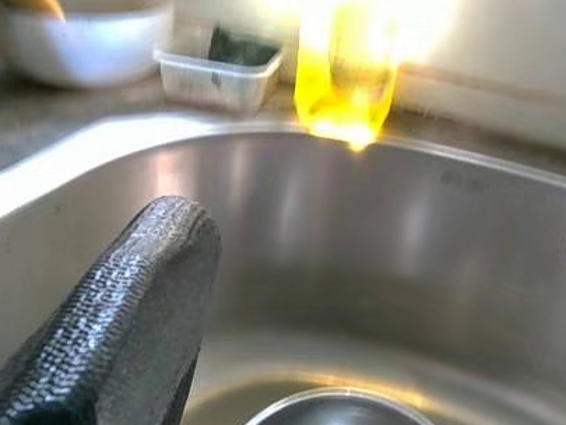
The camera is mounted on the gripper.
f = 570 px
depth offset the spot at pixel (294,62) relative to the spot at pixel (183,308) = 35 cm
the spot at pixel (544,415) to the spot at pixel (369,181) dist = 22 cm
the spot at pixel (196,178) distance from viewpoint = 38 cm
depth of the spot at pixel (544,415) = 41 cm
distance from camera to the spot at pixel (373,271) = 43 cm
the spot at pixel (470,390) z-depth = 43 cm
